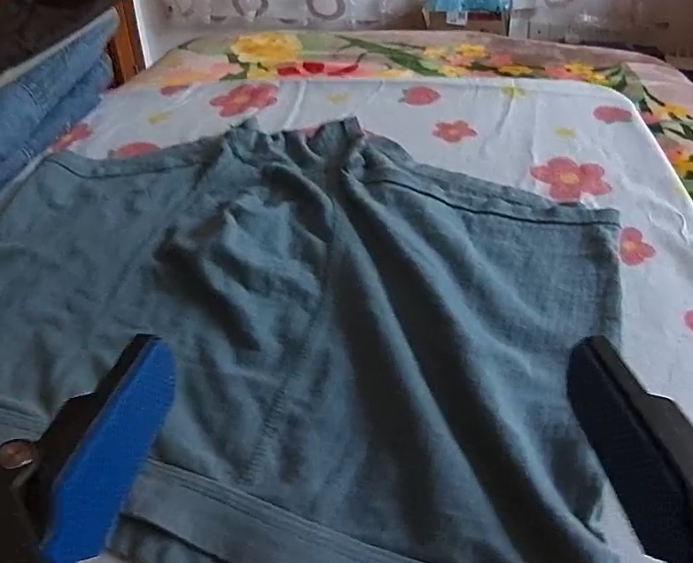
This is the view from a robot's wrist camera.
Which has the larger distance to the camera, the spot at pixel x=510, y=361 or the spot at pixel x=649, y=196? Tell me briefly.
The spot at pixel x=649, y=196, by depth.
At which pixel can you see the shorts, and how far away, in mm?
x=305, y=326, 242 millimeters
How far does the spot at pixel x=73, y=487 lie from the point of view of this shot in mm? Roughly is fine. Tell me briefly.
Estimated at 74 millimeters.
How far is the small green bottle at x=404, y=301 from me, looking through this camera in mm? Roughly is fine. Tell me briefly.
There isn't a small green bottle in this view.
